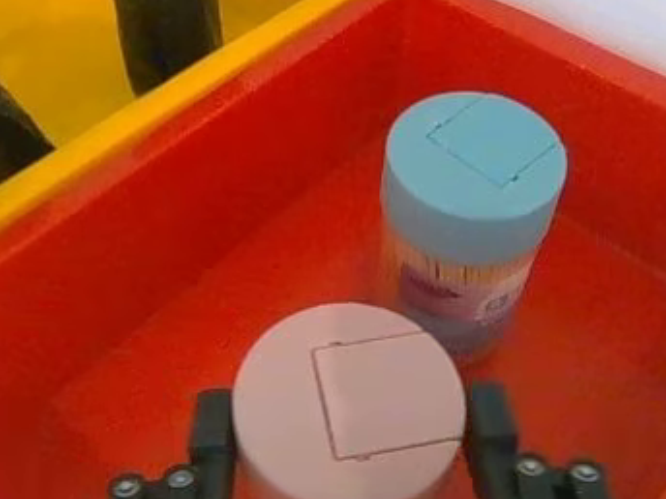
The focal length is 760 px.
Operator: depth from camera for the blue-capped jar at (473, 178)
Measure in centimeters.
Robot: Close to 20.0 centimeters.
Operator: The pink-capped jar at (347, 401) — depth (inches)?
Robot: I'd say 5.9 inches.
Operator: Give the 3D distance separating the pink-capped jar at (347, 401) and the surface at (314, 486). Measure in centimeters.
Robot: About 1.8 centimeters apart.
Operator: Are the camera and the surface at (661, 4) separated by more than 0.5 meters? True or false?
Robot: false
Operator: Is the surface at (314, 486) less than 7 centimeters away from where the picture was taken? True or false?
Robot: false
